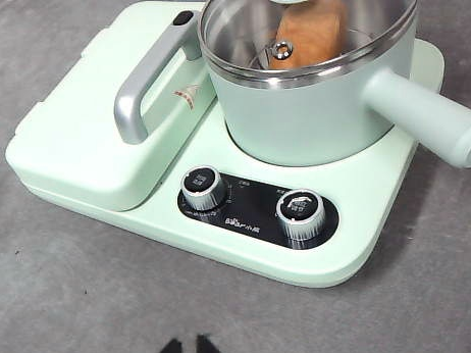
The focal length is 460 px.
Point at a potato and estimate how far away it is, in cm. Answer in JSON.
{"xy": [312, 32], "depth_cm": 33.2}
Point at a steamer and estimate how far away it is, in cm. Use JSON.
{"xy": [312, 111], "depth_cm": 32.0}
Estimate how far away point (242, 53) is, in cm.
36.0
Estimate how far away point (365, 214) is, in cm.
33.0
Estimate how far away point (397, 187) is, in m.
0.343
